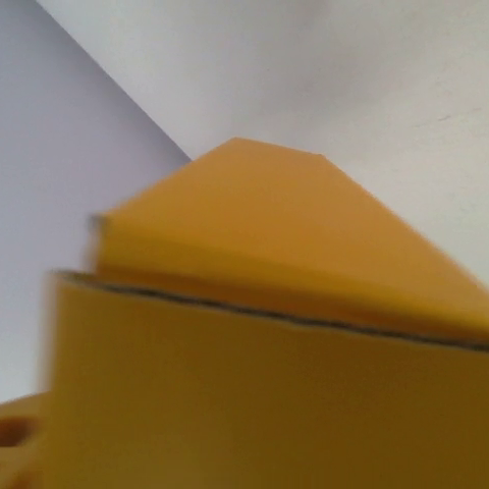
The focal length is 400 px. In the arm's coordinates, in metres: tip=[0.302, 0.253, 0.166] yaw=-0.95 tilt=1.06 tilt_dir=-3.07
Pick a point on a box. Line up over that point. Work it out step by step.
Box: pixel (291, 387)
Going straight down, the gripper lands: right of the image
Offset right in the image ~ -0.002 m
Offset up in the image ~ 0.047 m
Image right, in the arm's axes = (cos(yaw), sin(yaw)) = (cos(-0.95), sin(-0.95)) = (0.582, -0.813)
Image up, in the arm's axes = (-sin(yaw), cos(yaw)) = (0.813, 0.582)
Move = offset right * image right + offset up * image up = -0.002 * (0.582, -0.813) + 0.047 * (0.813, 0.582) = (0.037, 0.029) m
Target = tip + move = (0.302, 0.253) + (0.037, 0.029) = (0.339, 0.282) m
Distance to move = sqrt(0.037**2 + 0.029**2) = 0.047 m
Lined up to begin with (within 0.02 m)? 0.047 >= 0.02, so no
